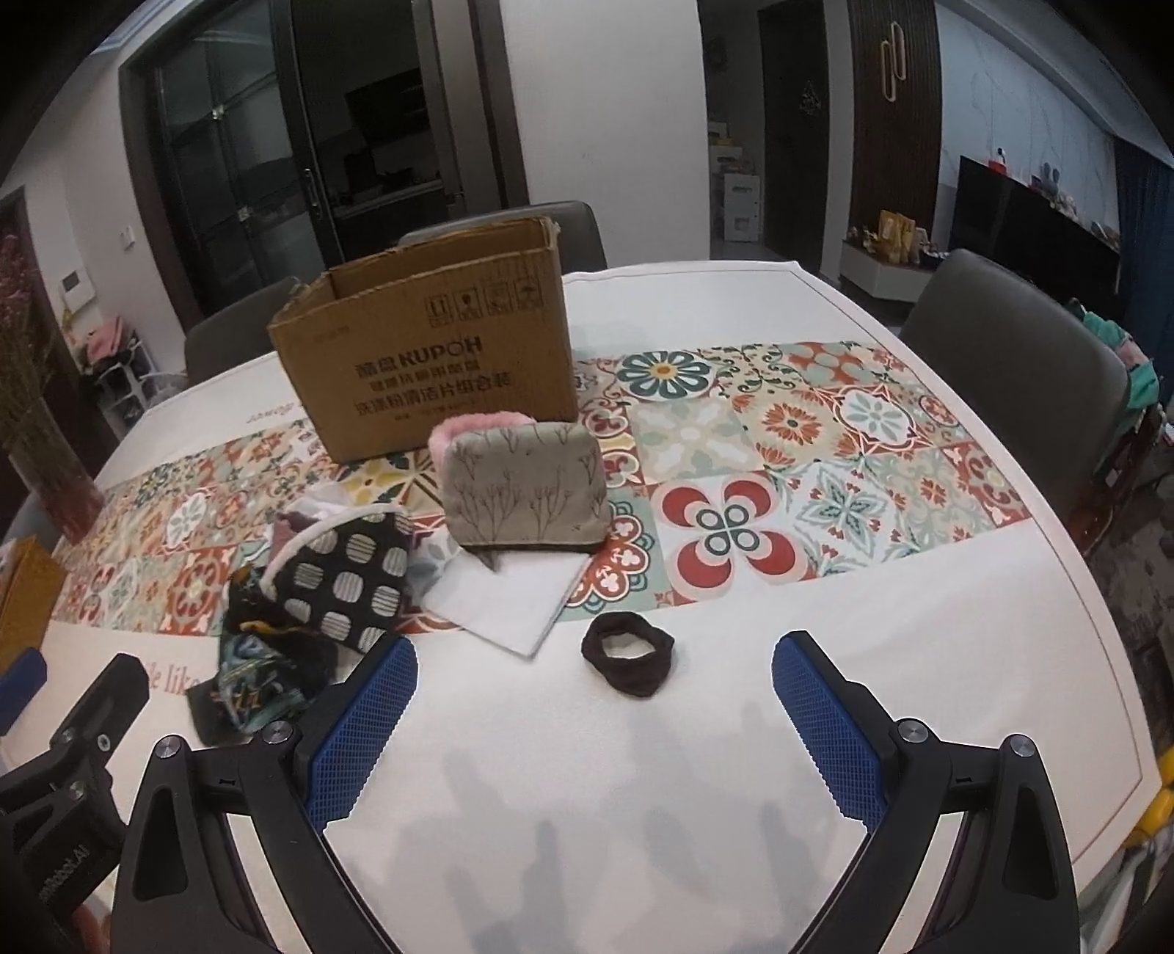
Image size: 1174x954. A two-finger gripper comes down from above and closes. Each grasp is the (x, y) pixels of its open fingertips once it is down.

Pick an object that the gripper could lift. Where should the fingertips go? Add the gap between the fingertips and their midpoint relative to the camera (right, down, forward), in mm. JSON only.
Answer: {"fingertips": [[595, 699], [657, 613]], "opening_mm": 60, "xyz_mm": [18, 79, 230]}

